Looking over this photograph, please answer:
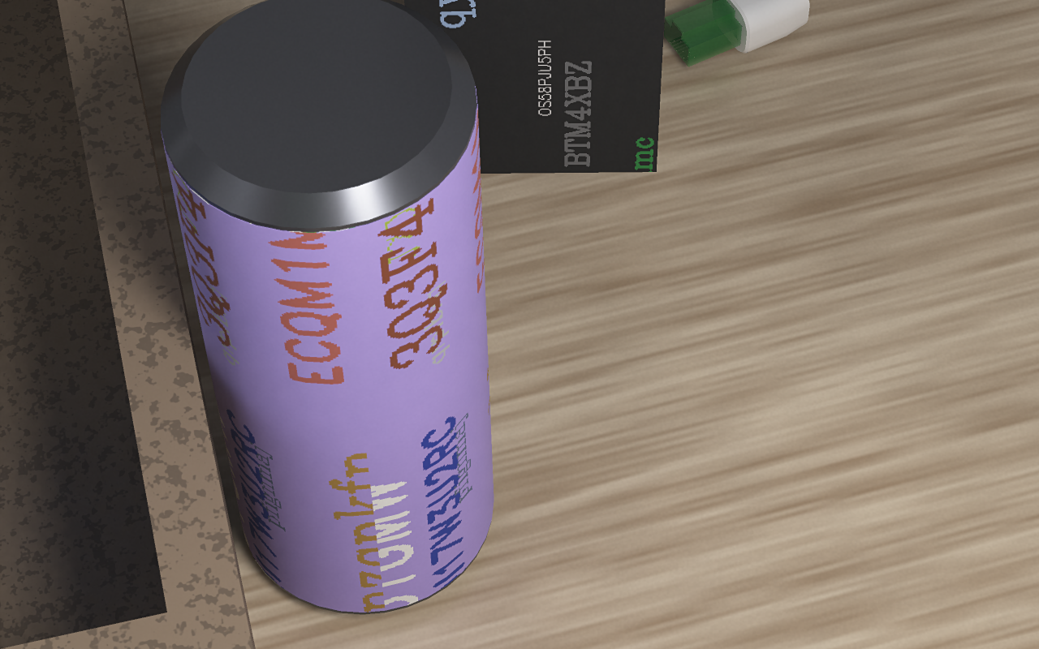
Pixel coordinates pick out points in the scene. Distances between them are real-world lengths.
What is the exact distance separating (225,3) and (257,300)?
20.6cm

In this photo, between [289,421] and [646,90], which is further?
[646,90]

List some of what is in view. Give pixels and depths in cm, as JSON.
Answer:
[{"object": "plug", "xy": [731, 26], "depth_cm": 56.9}]

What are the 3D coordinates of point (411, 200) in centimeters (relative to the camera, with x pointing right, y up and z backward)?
(-1.7, 2.0, -38.4)

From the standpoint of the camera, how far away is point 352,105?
0.39m

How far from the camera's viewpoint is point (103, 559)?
1.616 feet

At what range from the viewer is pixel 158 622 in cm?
40.1

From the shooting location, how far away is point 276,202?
1.250 ft

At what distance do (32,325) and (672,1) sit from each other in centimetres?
17.8

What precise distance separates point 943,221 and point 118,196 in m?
0.20

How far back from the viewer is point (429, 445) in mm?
442

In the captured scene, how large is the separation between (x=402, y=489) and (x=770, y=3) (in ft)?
0.60

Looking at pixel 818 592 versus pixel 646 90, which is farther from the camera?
pixel 646 90

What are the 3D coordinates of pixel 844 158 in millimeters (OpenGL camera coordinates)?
(76, 39, -558)

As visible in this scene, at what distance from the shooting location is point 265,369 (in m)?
0.42

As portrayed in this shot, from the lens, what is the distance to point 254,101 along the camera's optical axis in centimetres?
39.2

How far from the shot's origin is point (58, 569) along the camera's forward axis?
491 mm

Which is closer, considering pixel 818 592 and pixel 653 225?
pixel 818 592
